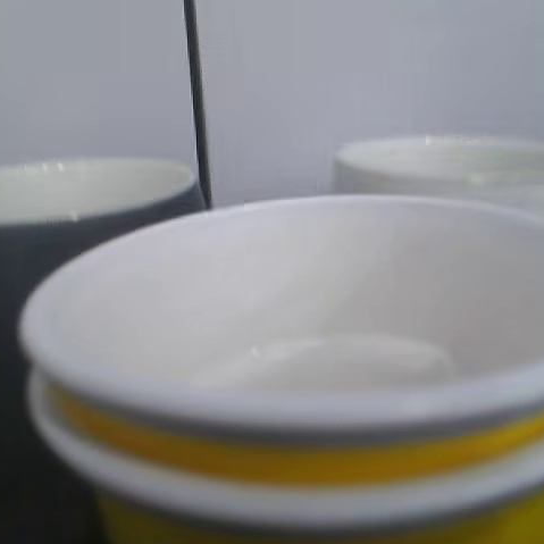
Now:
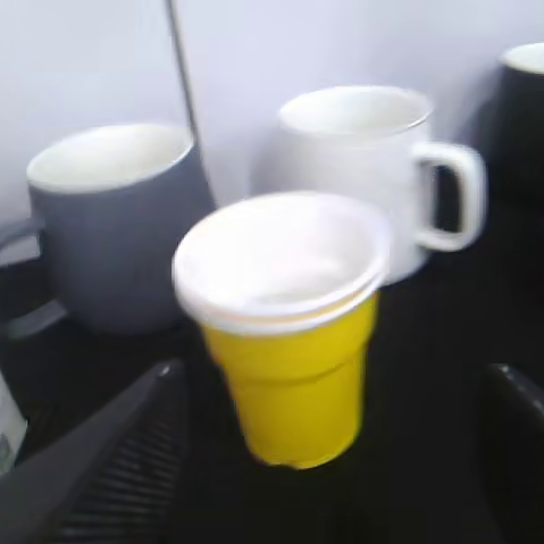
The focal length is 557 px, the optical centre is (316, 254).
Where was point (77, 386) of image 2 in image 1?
out of view
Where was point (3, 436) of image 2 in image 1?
out of view
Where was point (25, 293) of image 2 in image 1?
out of view
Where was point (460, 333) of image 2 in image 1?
out of view
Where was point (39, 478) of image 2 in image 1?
on the gripper
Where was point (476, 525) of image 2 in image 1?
out of view
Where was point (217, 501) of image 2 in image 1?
out of view
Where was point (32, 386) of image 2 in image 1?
out of view
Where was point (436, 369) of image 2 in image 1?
out of view
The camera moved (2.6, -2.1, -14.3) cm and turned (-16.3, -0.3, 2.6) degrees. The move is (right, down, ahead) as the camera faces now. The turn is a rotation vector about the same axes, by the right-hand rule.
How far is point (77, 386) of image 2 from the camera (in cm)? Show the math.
In image 1: out of view, so can't triangulate
Depth ≈ 30.5 cm
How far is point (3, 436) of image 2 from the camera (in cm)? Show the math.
In image 1: out of view, so can't triangulate
Depth ≈ 26.0 cm
